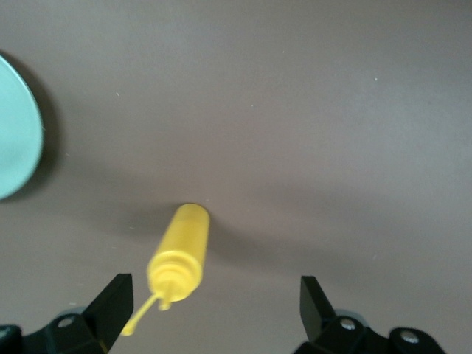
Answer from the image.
### Robot, how far up or down in your own frame do you need to shift to line up with the round mint-green plate seen at column 20, row 116? Answer in a sentence.
In the gripper frame, the round mint-green plate seen at column 20, row 116's up/down displacement from the approach line is 11.4 centimeters up.

### Does aligning the hand with the yellow squeeze bottle seen at column 175, row 265 involve moving right? Answer yes or no.
No.

### What forward advance puts the fingertips level with the yellow squeeze bottle seen at column 175, row 265? Answer in a sentence.
Along the gripper's pointing direction, the yellow squeeze bottle seen at column 175, row 265 lies ahead of the fingertips by 8.3 centimeters.

### My fingers vs the round mint-green plate seen at column 20, row 116: how far apart, left to right? Answer in a sentence.
The side-to-side move that centers the gripper on the round mint-green plate seen at column 20, row 116 is 25.3 centimeters to the left.

